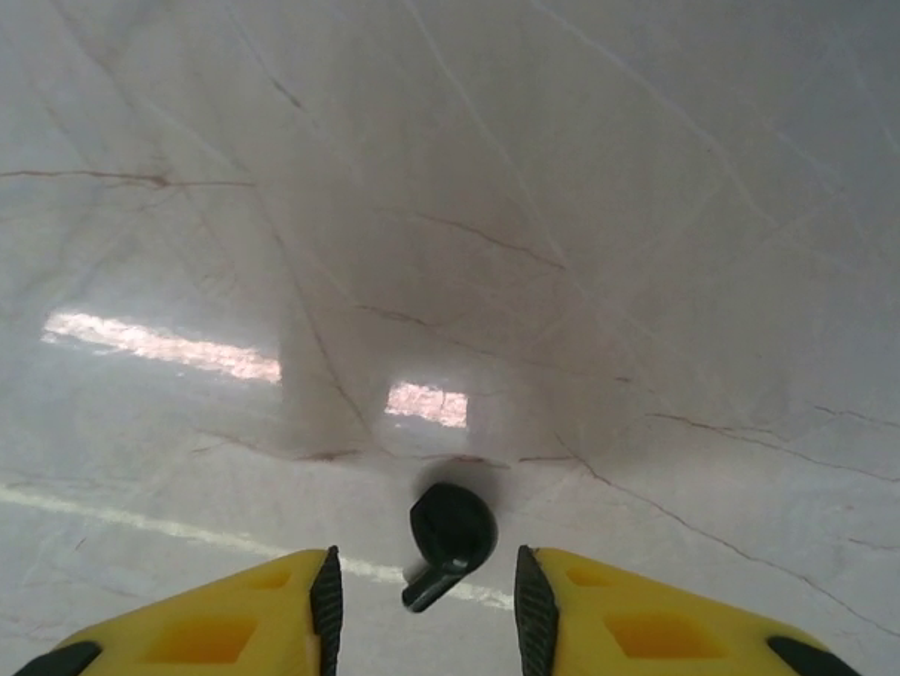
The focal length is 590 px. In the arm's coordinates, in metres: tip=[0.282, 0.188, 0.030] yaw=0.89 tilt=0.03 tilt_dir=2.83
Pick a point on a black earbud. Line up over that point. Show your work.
Black earbud: pixel (449, 538)
Where the gripper would land: (427, 524)
Error right in the image ≈ 0.004 m
Error up in the image ≈ -0.002 m
Image right, in the arm's axes = (cos(yaw), sin(yaw)) = (cos(0.89), sin(0.89)) = (0.629, 0.777)
Image up, in the arm's axes = (-sin(yaw), cos(yaw)) = (-0.777, 0.629)
Move = error right × image right + error up × image up = 0.004 × (0.629, 0.777) + (-0.002) × (-0.777, 0.629) = (0.004, 0.002) m
Goal = tip + move = (0.282, 0.188) + (0.004, 0.002) = (0.286, 0.190) m
Distance to move = √(0.004² + 0.002²) = 0.004 m
Lined up already (within 0.02 m)? 0.004 < 0.02, so yes
